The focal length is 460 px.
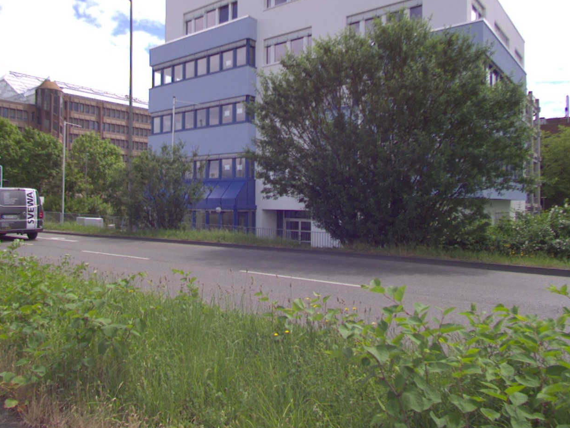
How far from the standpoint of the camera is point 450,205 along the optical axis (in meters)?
12.0

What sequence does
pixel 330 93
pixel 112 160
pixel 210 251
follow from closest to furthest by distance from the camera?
1. pixel 330 93
2. pixel 210 251
3. pixel 112 160

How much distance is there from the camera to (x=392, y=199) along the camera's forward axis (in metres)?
12.0

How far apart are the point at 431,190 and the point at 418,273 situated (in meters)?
2.66

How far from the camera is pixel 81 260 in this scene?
1149cm

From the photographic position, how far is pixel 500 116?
11.2 metres

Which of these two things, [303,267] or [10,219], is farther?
[10,219]

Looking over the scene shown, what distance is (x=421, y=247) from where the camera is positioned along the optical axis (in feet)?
40.9

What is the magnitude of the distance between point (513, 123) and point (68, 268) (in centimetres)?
1038

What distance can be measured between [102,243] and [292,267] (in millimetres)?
8730

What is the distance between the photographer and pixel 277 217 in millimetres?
31777

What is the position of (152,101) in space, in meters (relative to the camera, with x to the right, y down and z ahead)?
(-10.41, -8.61, 35.10)

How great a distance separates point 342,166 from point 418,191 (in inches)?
75.5

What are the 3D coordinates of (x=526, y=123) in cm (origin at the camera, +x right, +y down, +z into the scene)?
(562, -208, 1155)

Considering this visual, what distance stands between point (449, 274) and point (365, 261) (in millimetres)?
2296

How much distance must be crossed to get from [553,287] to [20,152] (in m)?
56.5

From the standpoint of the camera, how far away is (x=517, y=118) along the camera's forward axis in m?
10.7

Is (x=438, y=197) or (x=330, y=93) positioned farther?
(x=330, y=93)

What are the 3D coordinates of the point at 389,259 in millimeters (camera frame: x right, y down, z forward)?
(2443, 1037, 11429)

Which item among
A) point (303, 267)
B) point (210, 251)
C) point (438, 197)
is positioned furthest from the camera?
point (210, 251)

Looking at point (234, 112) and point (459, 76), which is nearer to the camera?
point (459, 76)

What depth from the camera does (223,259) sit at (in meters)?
11.8

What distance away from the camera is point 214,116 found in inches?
1357
